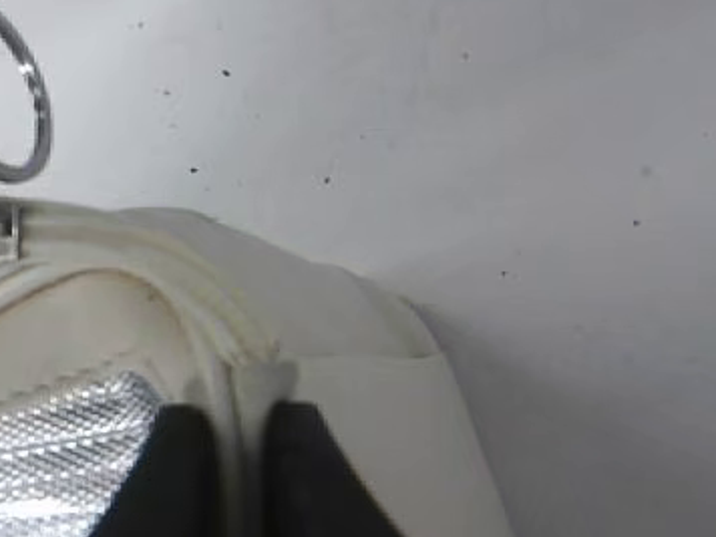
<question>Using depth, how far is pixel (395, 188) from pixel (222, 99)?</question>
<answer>about 0.056 meters</answer>
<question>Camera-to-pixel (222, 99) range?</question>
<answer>about 0.270 meters</answer>
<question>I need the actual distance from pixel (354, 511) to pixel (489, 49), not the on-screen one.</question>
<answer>about 0.177 meters</answer>
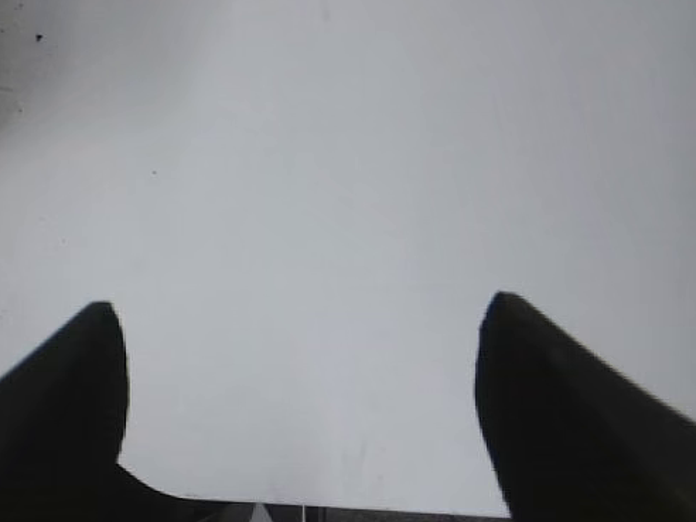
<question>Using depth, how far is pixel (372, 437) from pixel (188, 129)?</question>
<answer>about 0.172 meters</answer>
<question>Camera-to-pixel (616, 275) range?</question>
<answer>about 0.330 meters</answer>
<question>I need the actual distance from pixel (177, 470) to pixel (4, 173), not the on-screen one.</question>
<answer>about 0.169 meters</answer>
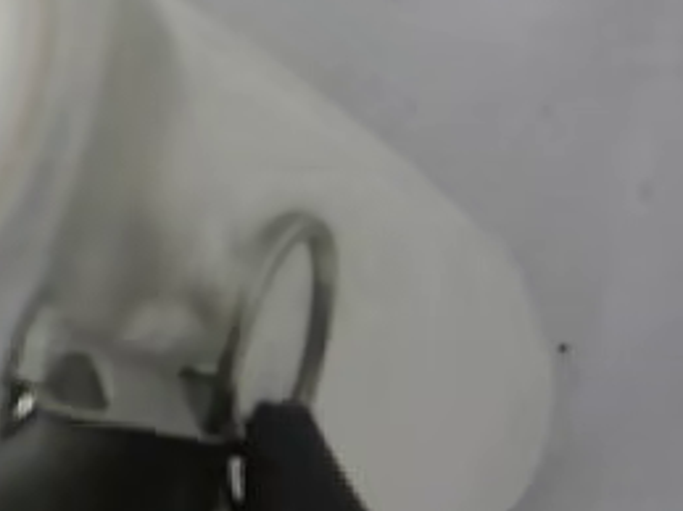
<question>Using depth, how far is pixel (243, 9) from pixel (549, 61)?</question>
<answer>about 0.055 meters</answer>
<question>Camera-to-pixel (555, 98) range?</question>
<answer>about 0.205 meters</answer>
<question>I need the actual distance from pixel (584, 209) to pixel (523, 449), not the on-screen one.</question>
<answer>about 0.037 meters</answer>
